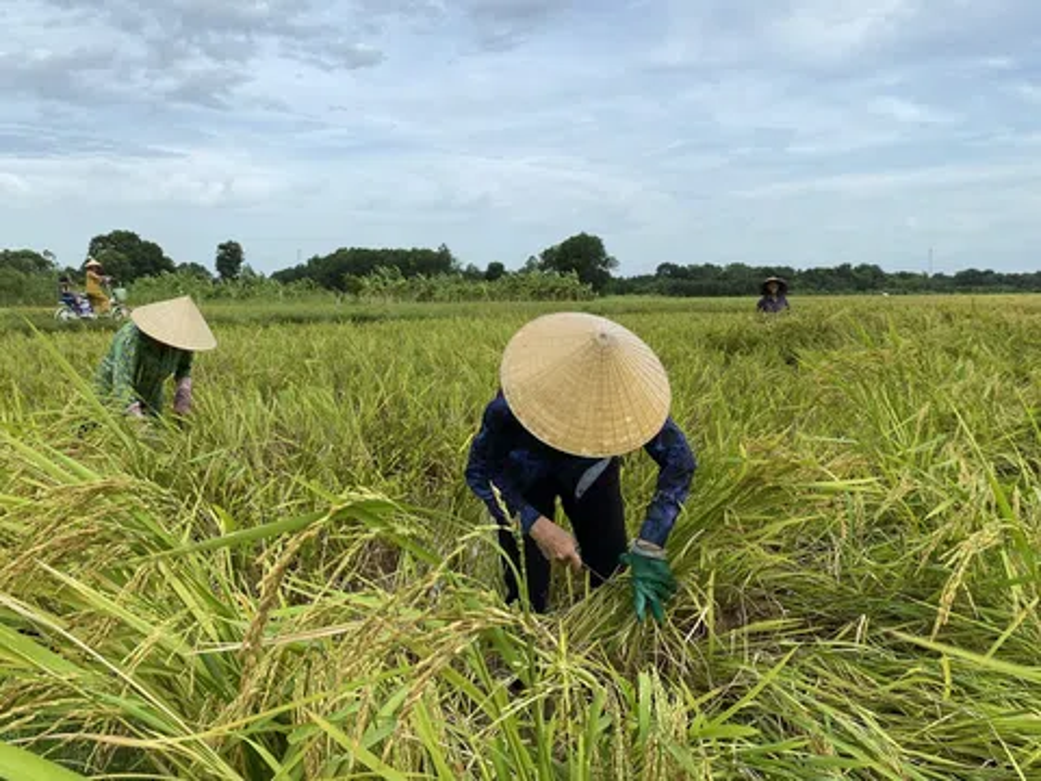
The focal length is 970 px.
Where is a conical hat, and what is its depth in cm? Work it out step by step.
Position in the image: (584, 385)
Edges: (506, 352), (666, 417)
Size in pixels = √((666 - 506)² + (417 - 352)²) = 173 px
Physical size ≈ 42.5 cm
Distance from the camera = focal length × physical size / size in pixels = 970 × 42.5 / 173 = 238.3 cm
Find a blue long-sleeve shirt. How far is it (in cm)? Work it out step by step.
Position in the image: (543, 461)
Edges: (471, 458), (688, 484)
Size in pixels = √((688 - 471)² + (484 - 458)²) = 219 px
Physical size ≈ 62.6 cm
Distance from the camera = focal length × physical size / size in pixels = 970 × 62.6 / 219 = 277.3 cm
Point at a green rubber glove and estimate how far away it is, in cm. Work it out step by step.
Position in the image: (649, 580)
Edges: (638, 541), (658, 621)
Size in pixels = √((658 - 638)² + (621 - 541)²) = 82 px
Physical size ≈ 20.6 cm
Distance from the camera = focal length × physical size / size in pixels = 970 × 20.6 / 82 = 243.7 cm
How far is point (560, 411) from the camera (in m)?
2.368
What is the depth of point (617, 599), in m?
2.589
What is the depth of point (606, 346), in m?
2.355
